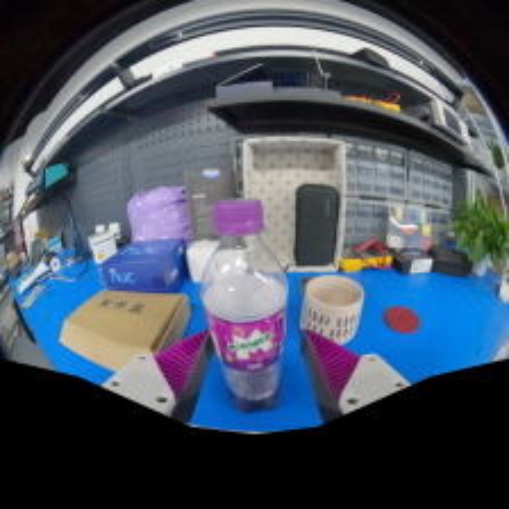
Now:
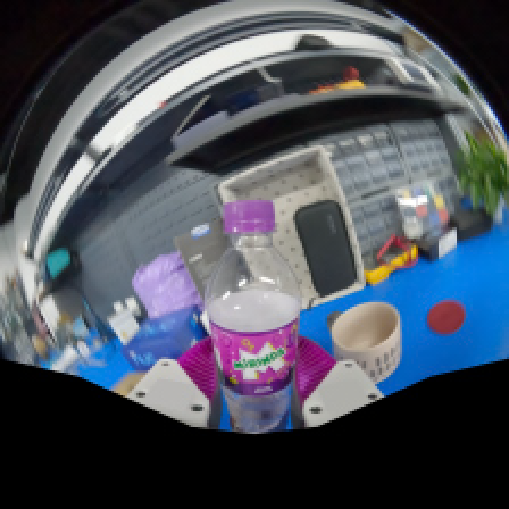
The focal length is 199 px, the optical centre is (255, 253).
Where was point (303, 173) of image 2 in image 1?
[317, 157]
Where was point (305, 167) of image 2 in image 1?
[321, 153]
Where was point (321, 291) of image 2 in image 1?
[298, 261]
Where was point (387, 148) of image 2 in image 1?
[398, 167]
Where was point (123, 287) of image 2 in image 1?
[112, 209]
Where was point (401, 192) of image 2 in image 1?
[395, 207]
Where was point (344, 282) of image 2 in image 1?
[320, 260]
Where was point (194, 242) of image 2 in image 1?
[201, 181]
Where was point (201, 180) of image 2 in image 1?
[222, 131]
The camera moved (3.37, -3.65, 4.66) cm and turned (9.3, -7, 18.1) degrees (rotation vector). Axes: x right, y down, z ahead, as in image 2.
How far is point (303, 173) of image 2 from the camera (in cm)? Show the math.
In image 1: (317, 157)
Lens distortion: too large to triangulate
Depth by eye ≈ 45.1 cm
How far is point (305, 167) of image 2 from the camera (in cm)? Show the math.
In image 1: (321, 153)
Lens distortion: too large to triangulate
Depth by eye ≈ 44.4 cm
